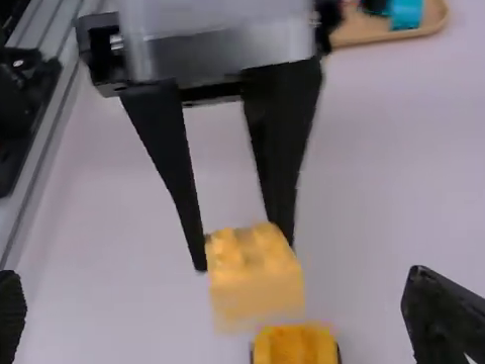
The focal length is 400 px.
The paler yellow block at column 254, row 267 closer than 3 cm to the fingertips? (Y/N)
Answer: N
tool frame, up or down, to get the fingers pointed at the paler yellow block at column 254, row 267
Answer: down
